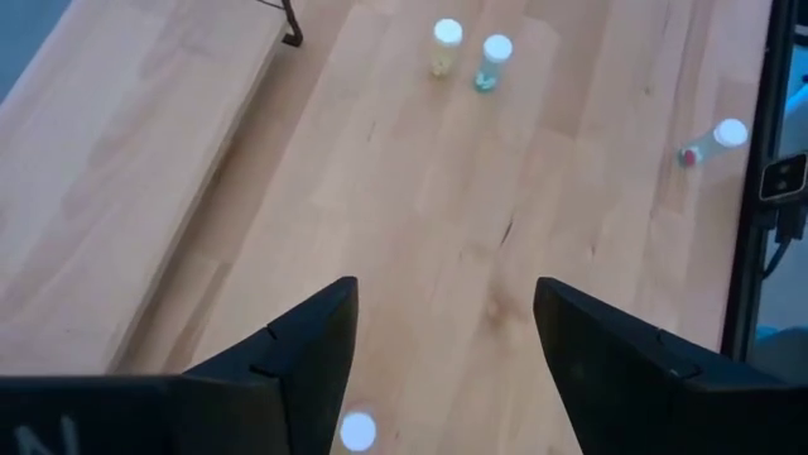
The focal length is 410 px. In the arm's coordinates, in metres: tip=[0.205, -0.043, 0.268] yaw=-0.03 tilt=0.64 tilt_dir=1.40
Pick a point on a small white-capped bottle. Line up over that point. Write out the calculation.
Small white-capped bottle: pixel (727, 137)
Where the gripper would land: (389, 338)
Offset right in the picture ≈ 0.310 m
Offset up in the picture ≈ 0.176 m
Picture right, in the arm's axes = (cos(yaw), sin(yaw)) = (cos(-0.03), sin(-0.03)) = (1.000, -0.030)
Picture up, in the arm's axes = (-sin(yaw), cos(yaw)) = (0.030, 1.000)
Move = offset right * picture right + offset up * picture up = 0.310 * (1.000, -0.030) + 0.176 * (0.030, 1.000) = (0.315, 0.167) m
Target = tip + move = (0.205, -0.043) + (0.315, 0.167) = (0.520, 0.124) m
Length of the move = sqrt(0.315^2 + 0.167^2) = 0.357 m
Lined up to begin with (within 0.02 m)? 0.357 >= 0.02, so no
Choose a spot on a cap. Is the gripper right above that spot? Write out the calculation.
Cap: pixel (447, 25)
Where the gripper would land: (389, 338)
Offset right in the picture ≈ 0.049 m
Offset up in the picture ≈ 0.287 m
Picture right, in the arm's axes = (cos(yaw), sin(yaw)) = (cos(-0.03), sin(-0.03)) = (1.000, -0.030)
Picture up, in the arm's axes = (-sin(yaw), cos(yaw)) = (0.030, 1.000)
Move = offset right * picture right + offset up * picture up = 0.049 * (1.000, -0.030) + 0.287 * (0.030, 1.000) = (0.058, 0.286) m
Target = tip + move = (0.205, -0.043) + (0.058, 0.286) = (0.263, 0.243) m
Length of the move = sqrt(0.058^2 + 0.286^2) = 0.292 m
Lined up (within 0.02 m)? 0.292 >= 0.02, so no
